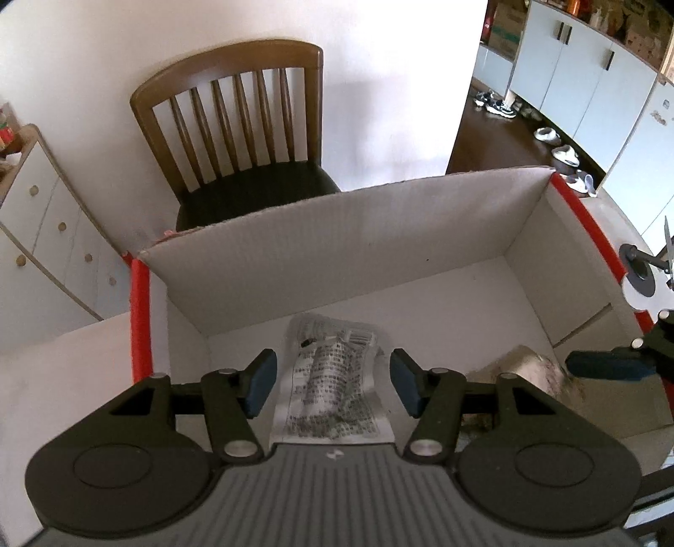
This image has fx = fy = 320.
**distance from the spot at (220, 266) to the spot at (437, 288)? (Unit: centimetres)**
17.1 centimeters

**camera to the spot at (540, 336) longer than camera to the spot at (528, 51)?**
no

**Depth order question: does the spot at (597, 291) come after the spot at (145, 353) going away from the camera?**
yes

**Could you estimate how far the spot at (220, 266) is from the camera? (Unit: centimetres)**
16.5 centimeters

